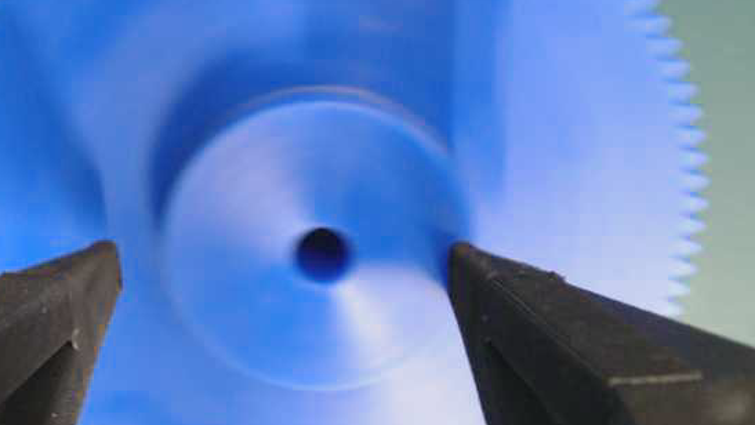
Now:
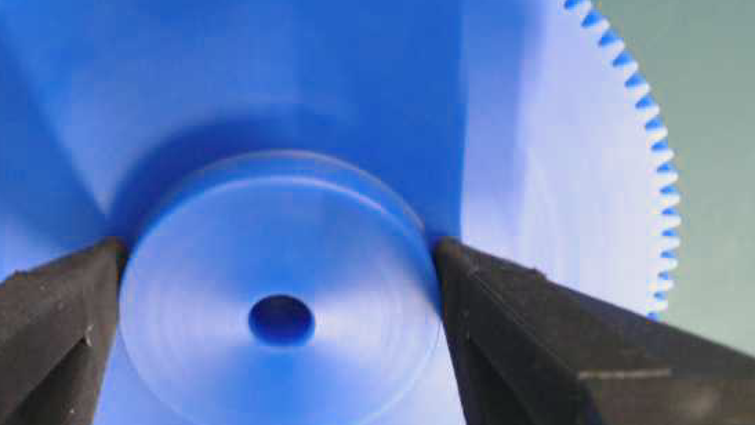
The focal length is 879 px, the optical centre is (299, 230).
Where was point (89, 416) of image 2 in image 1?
moved
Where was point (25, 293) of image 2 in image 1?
on the gripper
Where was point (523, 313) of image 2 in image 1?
on the gripper
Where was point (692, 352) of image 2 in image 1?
on the gripper
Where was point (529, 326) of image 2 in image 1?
on the gripper
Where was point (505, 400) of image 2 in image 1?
on the gripper
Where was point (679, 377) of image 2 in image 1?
on the gripper
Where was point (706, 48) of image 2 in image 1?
out of view
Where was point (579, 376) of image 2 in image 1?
on the gripper
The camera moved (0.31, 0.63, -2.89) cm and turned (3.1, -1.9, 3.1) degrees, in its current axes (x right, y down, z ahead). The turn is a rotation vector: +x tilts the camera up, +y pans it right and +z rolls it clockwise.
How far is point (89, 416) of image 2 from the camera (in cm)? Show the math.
Match in image 1: it moved, so can't triangulate
Depth ≈ 15.1 cm
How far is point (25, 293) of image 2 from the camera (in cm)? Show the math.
Match in image 1: it moves with the camera, so can't triangulate
Depth ≈ 12.9 cm
